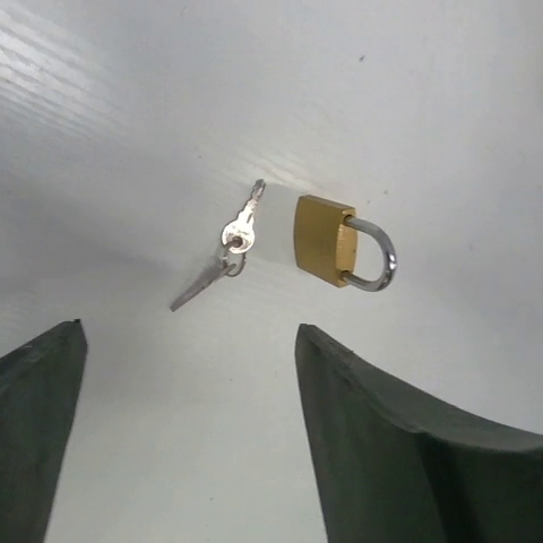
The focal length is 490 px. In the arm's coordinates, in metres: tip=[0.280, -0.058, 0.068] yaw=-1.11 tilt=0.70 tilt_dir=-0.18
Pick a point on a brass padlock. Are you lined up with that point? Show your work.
Brass padlock: at (328, 225)
Spot straight below the gripper: (126, 268)
Error right in the image ≈ 0.086 m
Error up in the image ≈ 0.014 m
Image right, in the arm's axes = (cos(yaw), sin(yaw)) = (cos(-1.11), sin(-1.11)) = (0.445, -0.896)
Image up, in the arm's axes = (-sin(yaw), cos(yaw)) = (0.896, 0.445)
Move = error right × image right + error up × image up = 0.086 × (0.445, -0.896) + 0.014 × (0.896, 0.445) = (0.051, -0.071) m
Target = tip + move = (0.280, -0.058) + (0.051, -0.071) = (0.331, -0.129) m
Distance to move = √(0.051² + (-0.071)²) = 0.087 m
Lined up (within 0.02 m)? 0.087 ≥ 0.02, so no
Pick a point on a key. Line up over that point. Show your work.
Key: at (238, 231)
Spot straight below the gripper: (126, 268)
Error right in the image ≈ 0.053 m
Error up in the image ≈ 0.010 m
Image right, in the arm's axes = (cos(yaw), sin(yaw)) = (cos(-1.11), sin(-1.11)) = (0.445, -0.896)
Image up, in the arm's axes = (-sin(yaw), cos(yaw)) = (0.896, 0.445)
Move = error right × image right + error up × image up = 0.053 × (0.445, -0.896) + 0.010 × (0.896, 0.445) = (0.033, -0.043) m
Target = tip + move = (0.280, -0.058) + (0.033, -0.043) = (0.313, -0.101) m
Distance to move = √(0.033² + (-0.043)²) = 0.054 m
Lined up to begin with (within 0.02 m)? 0.054 ≥ 0.02, so no
